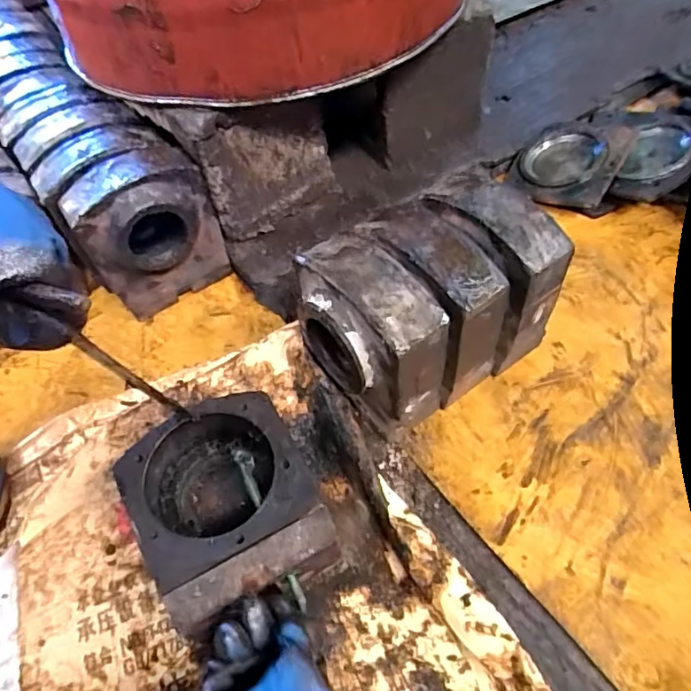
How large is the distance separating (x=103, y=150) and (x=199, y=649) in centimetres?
53.3

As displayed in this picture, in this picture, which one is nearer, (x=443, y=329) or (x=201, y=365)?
(x=443, y=329)

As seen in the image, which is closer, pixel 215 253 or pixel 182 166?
pixel 182 166

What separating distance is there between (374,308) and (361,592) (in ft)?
0.82

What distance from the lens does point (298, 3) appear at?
547 mm

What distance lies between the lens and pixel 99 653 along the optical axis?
1.538ft

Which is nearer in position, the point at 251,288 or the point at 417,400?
the point at 417,400

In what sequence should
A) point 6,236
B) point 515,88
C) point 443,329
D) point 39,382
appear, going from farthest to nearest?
1. point 515,88
2. point 39,382
3. point 443,329
4. point 6,236

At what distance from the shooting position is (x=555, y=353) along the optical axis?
0.64 metres

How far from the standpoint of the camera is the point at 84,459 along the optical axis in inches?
21.88

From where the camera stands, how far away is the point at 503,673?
43.6 centimetres

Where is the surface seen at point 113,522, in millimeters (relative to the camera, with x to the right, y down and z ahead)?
(-224, 171, 530)

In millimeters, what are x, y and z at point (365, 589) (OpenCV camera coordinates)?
(18, 217, 489)

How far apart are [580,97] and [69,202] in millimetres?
817

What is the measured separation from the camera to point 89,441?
1.878 ft

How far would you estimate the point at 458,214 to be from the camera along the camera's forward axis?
53.3cm

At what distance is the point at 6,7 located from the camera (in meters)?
0.97

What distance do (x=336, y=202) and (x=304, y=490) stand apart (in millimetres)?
455

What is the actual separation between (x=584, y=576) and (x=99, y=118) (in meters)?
0.74

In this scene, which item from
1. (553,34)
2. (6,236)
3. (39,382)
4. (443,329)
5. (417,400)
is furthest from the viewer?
(553,34)

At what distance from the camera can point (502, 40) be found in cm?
105.2

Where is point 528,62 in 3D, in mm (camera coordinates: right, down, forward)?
(342, -529, 1026)

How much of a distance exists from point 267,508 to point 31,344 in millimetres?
228
